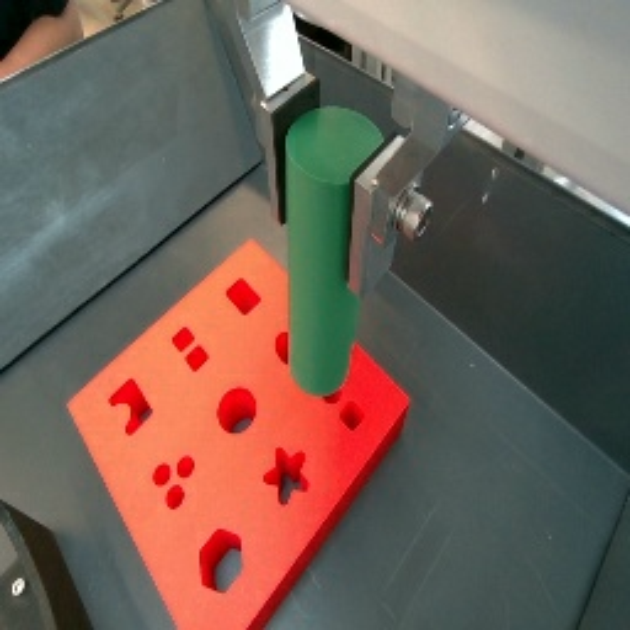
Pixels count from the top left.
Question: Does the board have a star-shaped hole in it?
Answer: Yes, one of its holes is shaped like a star.

Question: Compute the norm of the vector from pixel 326,257 to the green cylindrical peg at 328,247.
Answer: Approx. 0.4 cm

Question: depth check: pixel 547,370 vs the green cylindrical peg at 328,247, which is farther
Answer: Pixel 547,370

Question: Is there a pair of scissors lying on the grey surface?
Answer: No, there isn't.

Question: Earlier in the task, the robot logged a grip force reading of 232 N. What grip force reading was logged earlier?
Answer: 232 N

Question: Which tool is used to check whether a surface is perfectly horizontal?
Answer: A spirit level

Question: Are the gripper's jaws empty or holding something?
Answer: The jaws are closed around an object and holding it.

